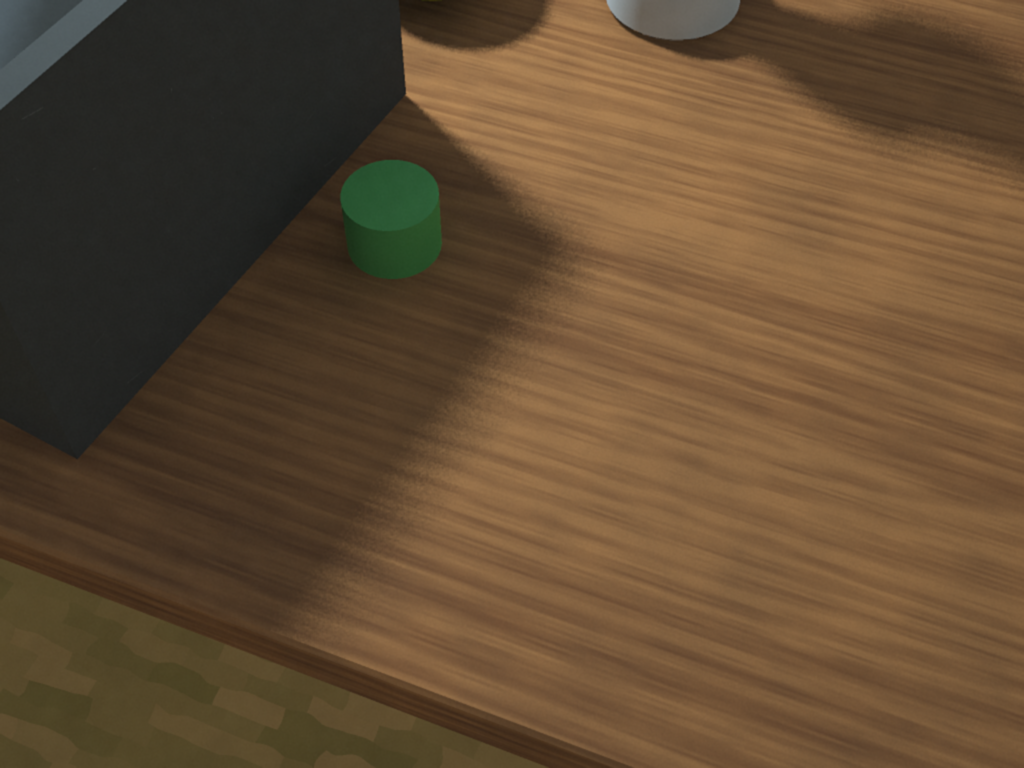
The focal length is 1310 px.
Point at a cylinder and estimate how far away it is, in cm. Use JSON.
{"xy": [392, 218], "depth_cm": 58.9}
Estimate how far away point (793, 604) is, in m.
0.51
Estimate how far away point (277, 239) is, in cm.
62.5
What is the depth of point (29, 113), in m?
0.44
